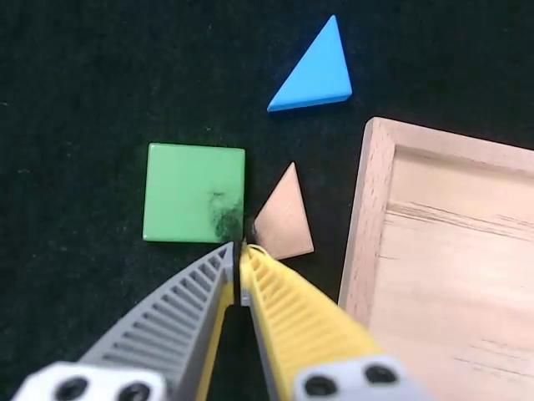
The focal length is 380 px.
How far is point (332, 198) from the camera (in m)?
0.15
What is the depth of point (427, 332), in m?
0.14
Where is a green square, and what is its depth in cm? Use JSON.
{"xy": [195, 183], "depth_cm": 13.6}
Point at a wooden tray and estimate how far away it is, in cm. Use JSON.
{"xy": [438, 280], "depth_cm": 14.8}
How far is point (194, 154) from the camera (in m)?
0.14
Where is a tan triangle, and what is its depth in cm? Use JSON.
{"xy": [280, 225], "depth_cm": 13.9}
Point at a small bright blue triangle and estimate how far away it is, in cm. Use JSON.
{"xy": [319, 81], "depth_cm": 14.6}
